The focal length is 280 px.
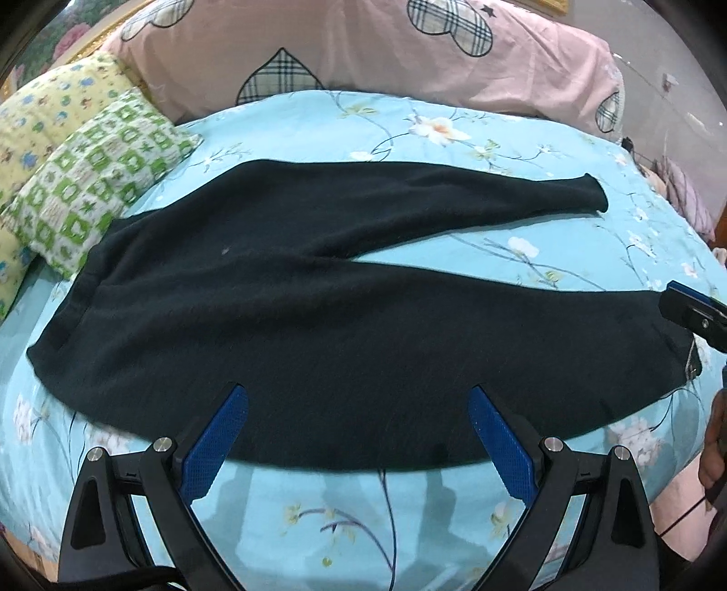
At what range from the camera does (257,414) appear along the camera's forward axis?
0.495 ft

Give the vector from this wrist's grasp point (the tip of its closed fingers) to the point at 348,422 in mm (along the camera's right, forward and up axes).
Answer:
(-5, 19, -31)

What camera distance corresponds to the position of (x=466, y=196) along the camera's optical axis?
10.21 inches

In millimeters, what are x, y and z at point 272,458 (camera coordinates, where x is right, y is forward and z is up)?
(-48, 138, -87)

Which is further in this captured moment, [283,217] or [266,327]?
[283,217]

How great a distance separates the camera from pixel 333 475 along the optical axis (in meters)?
0.135

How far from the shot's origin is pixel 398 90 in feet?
1.454

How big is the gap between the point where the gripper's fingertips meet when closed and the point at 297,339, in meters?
0.063

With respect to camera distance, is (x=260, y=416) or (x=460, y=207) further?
(x=460, y=207)

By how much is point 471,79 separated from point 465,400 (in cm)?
63.2

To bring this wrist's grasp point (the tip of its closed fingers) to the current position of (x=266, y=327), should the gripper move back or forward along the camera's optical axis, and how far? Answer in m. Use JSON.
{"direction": "forward", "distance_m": 0.051}

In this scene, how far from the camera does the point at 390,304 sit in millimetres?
194

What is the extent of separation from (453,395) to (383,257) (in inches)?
5.05

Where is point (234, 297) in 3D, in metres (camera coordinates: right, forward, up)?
(-0.089, 0.191, 0.006)

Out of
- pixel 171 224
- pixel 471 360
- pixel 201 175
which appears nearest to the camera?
pixel 471 360

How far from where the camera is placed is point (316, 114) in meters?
0.408

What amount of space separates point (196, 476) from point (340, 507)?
0.305 feet

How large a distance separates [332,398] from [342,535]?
0.271ft

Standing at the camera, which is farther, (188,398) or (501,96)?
(501,96)

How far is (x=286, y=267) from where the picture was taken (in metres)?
0.209

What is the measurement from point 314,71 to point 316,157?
260 mm

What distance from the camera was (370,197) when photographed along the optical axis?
270 mm

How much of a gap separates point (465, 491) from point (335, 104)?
0.568m

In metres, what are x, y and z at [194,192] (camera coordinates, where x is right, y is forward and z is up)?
(-0.174, 0.245, 0.121)

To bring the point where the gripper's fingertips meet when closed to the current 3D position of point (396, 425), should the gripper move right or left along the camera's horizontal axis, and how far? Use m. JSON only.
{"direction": "right", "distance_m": 0.023}

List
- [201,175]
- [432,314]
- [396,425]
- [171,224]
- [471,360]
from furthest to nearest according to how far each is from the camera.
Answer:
[201,175] → [171,224] → [432,314] → [471,360] → [396,425]

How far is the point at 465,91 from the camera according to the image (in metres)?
0.442
